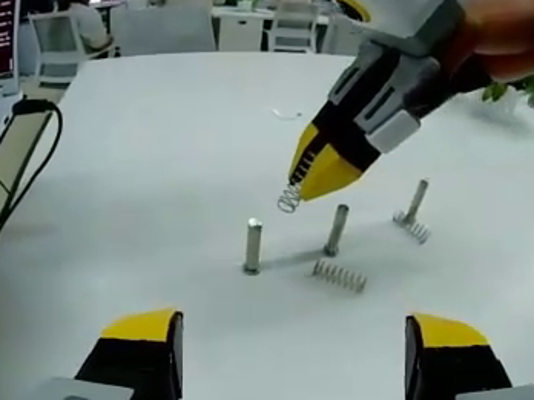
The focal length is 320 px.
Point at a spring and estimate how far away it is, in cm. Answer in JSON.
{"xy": [355, 281], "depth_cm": 29.1}
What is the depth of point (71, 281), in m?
0.231
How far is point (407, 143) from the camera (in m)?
0.600
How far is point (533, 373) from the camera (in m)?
0.199
